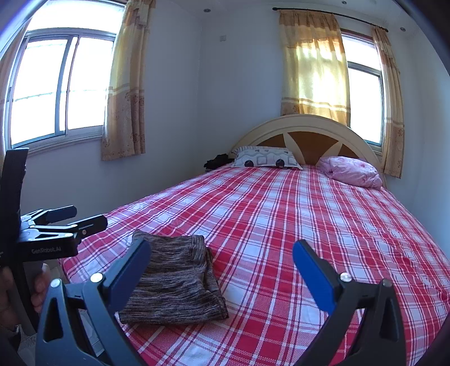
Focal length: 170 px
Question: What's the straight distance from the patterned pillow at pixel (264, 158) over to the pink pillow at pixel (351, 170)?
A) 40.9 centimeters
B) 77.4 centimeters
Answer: B)

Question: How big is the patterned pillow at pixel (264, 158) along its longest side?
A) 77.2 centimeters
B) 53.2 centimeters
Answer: B)

